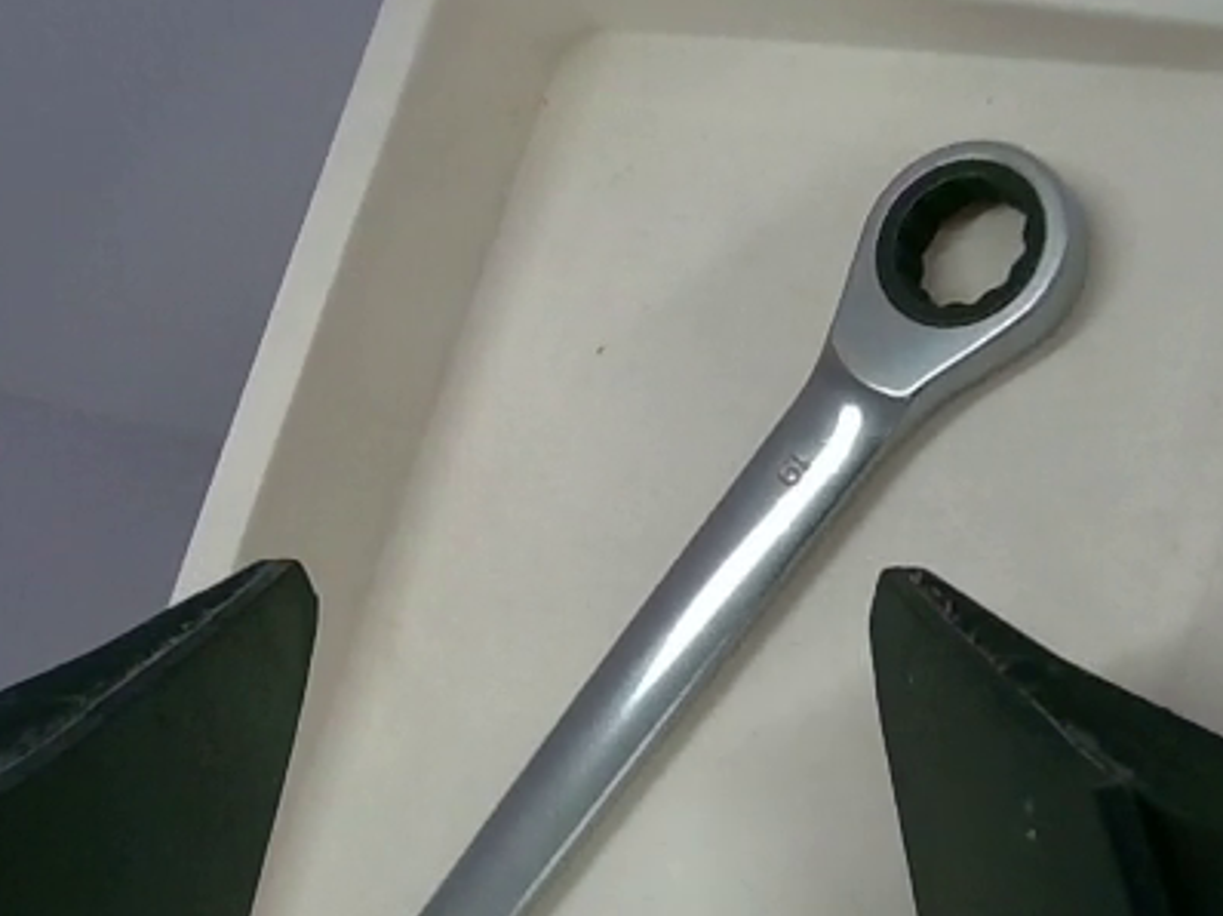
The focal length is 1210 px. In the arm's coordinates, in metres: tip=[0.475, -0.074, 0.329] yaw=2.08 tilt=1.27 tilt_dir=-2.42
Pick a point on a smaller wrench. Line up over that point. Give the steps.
Smaller wrench: at (904, 351)
Spot straight below the gripper: (815, 662)
Error right in the picture ~ 0.024 m
Error up in the picture ~ 0.046 m
Picture right, in the arm's axes = (cos(yaw), sin(yaw)) = (cos(2.08), sin(2.08)) = (-0.487, 0.873)
Picture up, in the arm's axes = (-sin(yaw), cos(yaw)) = (-0.873, -0.487)
Move = error right * picture right + error up * picture up = 0.024 * (-0.487, 0.873) + 0.046 * (-0.873, -0.487) = (-0.052, -0.001) m
Goal = tip + move = (0.475, -0.074) + (-0.052, -0.001) = (0.423, -0.075) m
Length of the move = sqrt((-0.052)**2 + (-0.001)**2) = 0.052 m
Already lined up (within 0.02 m)? 0.052 >= 0.02, so no
